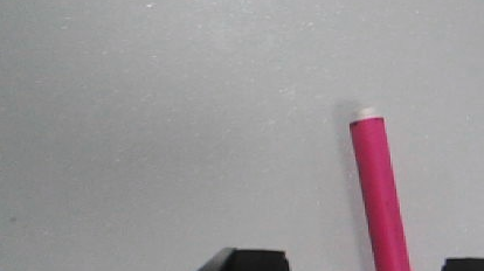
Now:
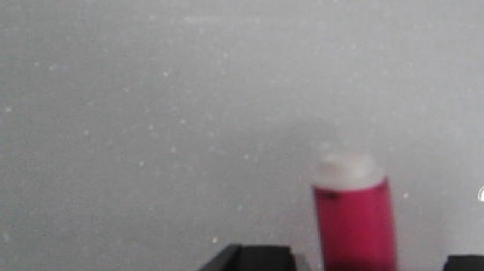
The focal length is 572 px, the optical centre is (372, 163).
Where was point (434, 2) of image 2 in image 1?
[426, 47]
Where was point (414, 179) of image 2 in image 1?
[419, 127]
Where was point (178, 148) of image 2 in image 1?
[312, 110]
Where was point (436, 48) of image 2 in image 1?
[427, 67]
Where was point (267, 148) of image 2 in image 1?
[351, 111]
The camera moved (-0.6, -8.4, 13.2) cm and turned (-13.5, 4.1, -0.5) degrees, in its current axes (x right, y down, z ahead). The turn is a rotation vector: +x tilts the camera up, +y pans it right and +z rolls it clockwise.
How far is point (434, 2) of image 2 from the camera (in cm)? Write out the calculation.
In image 1: (426, 47)
Lens distortion: small
With the camera's turn undone = (426, 47) rotated by (13.5, -4.1, 0.5) degrees = (389, -102)
Disparity in y = -102 − 2 = -104 px
Pixels from centre = -102 − 163 = -265 px
Depth = (focal length × move down − pixels from centre × move ahead) ÷ disparity = (572 × (-8.4) − (-265) × 13.2) ÷ (-104) = (-4804.8 − (-3498)) ÷ (-104) = -1306.8 ÷ (-104) = 12.6 cm
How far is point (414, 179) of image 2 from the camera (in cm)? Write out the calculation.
In image 1: (419, 127)
Lens distortion: small
With the camera's turn undone = (419, 127) rotated by (13.5, -4.1, 0.5) degrees = (380, -12)
Disparity in y = -12 − 179 = -191 px
Pixels from centre = -12 − 163 = -175 px
Depth = (focal length × move down − pixels from centre × move ahead) ÷ disparity = (572 × (-8.4) − (-175) × 13.2) ÷ (-191) = (-4804.8 − (-2310)) ÷ (-191) = -2494.8 ÷ (-191) = 13.1 cm
